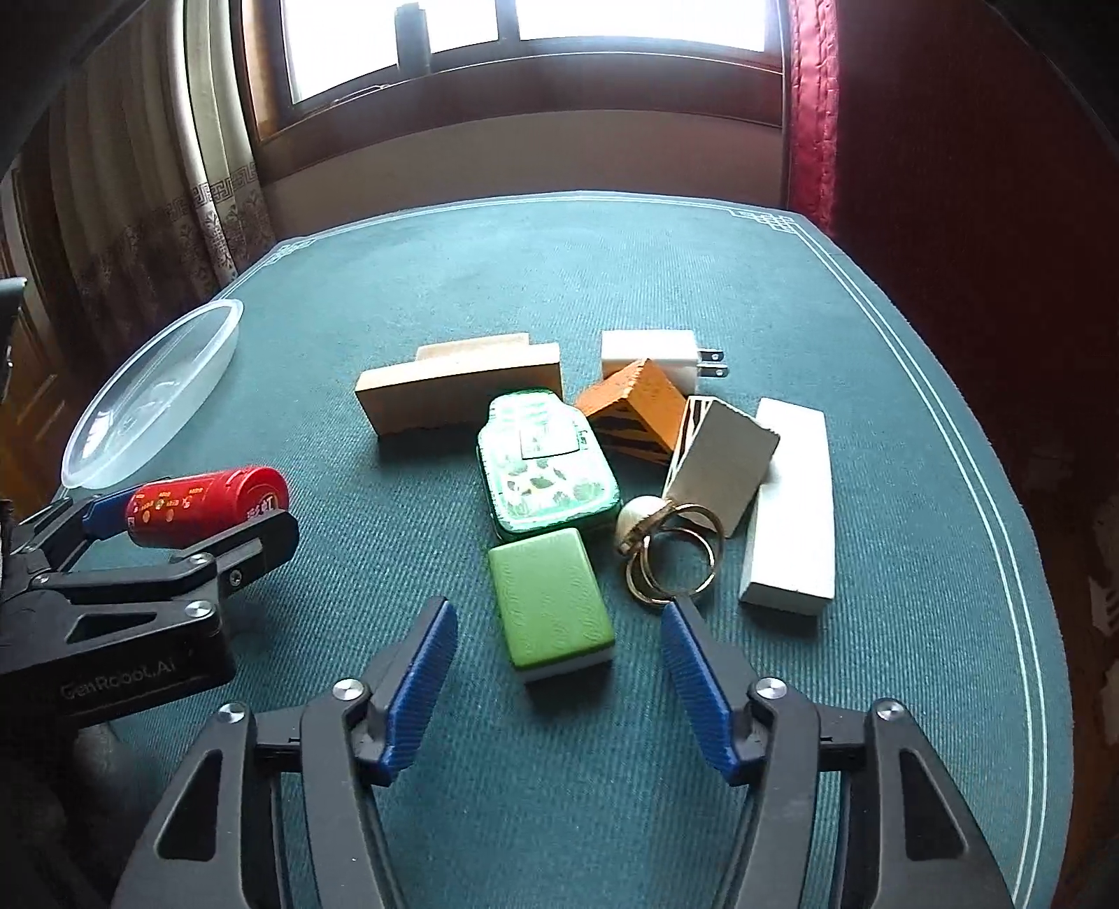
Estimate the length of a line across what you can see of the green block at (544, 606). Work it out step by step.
Real size ≈ 2.9 cm
Endpoints: (500, 618), (600, 591)
Apparent size = √((600 − 500)² + (618 − 591)²) = 104 px
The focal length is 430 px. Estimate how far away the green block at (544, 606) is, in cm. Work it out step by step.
Distance = focal length × real size / apparent size = 430 × 2.9 / 104 = 12.0 cm
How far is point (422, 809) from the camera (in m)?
0.096
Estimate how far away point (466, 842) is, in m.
0.089
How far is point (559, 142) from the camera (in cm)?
54.5
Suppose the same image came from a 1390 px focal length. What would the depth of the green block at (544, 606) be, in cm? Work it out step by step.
Distance = focal length × real size / apparent size = 1390 × 2.9 / 104 = 38.8 cm
